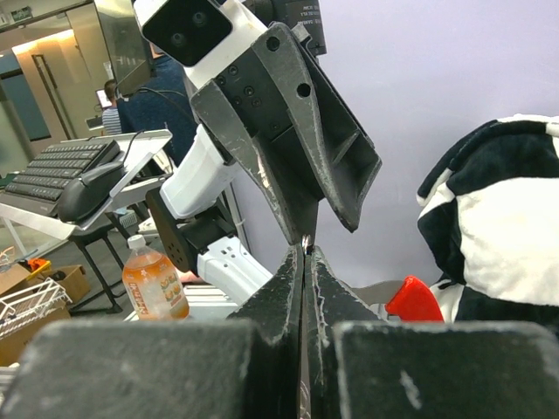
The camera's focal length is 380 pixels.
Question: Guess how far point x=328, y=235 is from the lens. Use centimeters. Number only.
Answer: 75.2

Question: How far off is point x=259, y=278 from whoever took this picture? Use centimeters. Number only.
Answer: 50.4

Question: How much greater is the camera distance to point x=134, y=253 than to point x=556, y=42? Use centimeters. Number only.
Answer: 26.9

